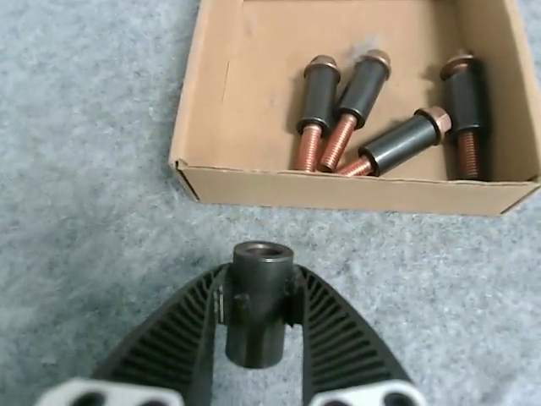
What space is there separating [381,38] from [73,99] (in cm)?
19.4

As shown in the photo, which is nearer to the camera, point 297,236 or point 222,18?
point 297,236

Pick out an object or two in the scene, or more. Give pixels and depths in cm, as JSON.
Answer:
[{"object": "cardboard box", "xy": [338, 190], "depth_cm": 16.5}, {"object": "black sleeve", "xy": [259, 299], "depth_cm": 11.4}]

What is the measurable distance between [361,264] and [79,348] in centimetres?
13.1

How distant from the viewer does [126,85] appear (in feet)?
0.778

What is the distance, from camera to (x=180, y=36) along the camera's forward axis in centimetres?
25.3

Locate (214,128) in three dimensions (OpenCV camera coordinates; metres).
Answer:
(-0.035, -0.039, 0.200)

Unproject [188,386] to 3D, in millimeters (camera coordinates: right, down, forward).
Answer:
(-19, 38, 78)

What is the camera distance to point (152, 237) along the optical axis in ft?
0.622

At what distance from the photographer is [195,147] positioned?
169mm

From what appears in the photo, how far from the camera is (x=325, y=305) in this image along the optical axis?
4.17 inches

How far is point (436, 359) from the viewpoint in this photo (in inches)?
6.17

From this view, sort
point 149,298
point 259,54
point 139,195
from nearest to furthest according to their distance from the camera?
point 149,298, point 139,195, point 259,54

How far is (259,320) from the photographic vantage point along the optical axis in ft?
0.377

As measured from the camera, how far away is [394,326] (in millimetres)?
164

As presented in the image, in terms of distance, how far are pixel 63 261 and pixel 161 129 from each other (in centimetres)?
8.6

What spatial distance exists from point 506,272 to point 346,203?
0.077m

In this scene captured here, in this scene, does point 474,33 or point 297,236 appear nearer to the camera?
point 297,236
